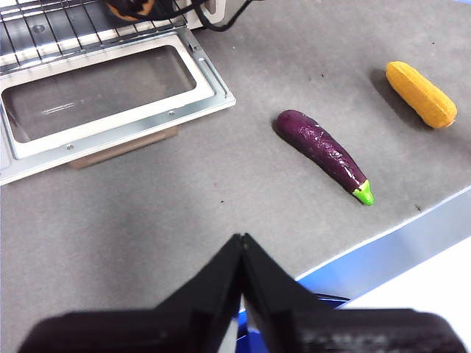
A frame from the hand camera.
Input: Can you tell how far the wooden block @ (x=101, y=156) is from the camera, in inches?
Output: 16.5
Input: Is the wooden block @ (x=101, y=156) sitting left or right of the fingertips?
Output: left
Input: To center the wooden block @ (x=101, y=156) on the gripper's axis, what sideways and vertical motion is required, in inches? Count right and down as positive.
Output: [-6.9, 2.0]
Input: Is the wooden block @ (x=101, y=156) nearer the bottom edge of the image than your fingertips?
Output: no
